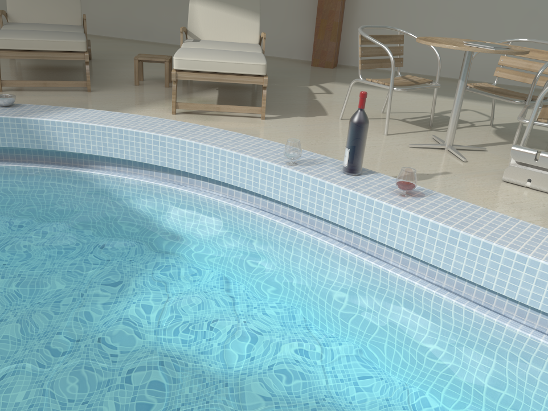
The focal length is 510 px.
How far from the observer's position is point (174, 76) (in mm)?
3761

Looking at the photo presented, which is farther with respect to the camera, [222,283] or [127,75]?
[127,75]

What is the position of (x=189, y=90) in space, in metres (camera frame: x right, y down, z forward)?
(-0.80, -1.09, 4.75)

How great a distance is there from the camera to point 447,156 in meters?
3.42

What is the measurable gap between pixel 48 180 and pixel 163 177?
71 cm

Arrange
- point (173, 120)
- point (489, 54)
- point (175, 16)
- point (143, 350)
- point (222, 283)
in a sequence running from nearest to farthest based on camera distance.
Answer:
point (143, 350), point (222, 283), point (173, 120), point (489, 54), point (175, 16)

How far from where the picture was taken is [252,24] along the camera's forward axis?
4.98 meters

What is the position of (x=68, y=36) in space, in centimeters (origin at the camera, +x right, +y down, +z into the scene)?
(-174, -143, 425)

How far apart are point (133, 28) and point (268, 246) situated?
244 inches

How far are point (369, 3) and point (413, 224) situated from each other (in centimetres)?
505

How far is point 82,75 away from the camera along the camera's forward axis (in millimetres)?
4972

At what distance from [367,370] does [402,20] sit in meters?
5.70

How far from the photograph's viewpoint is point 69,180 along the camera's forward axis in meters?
3.20

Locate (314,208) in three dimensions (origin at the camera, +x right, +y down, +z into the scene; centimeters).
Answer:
(22, 1, 268)

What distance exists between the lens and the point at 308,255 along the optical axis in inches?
100

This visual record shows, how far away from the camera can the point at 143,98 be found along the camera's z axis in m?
4.28

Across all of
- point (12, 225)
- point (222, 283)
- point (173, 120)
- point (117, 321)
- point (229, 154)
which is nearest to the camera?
point (117, 321)

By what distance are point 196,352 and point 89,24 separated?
24.2ft

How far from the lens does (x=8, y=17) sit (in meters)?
5.02

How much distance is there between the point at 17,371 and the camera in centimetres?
167

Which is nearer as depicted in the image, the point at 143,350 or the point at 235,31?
the point at 143,350

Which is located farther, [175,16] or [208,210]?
[175,16]

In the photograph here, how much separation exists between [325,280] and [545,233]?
0.98 meters
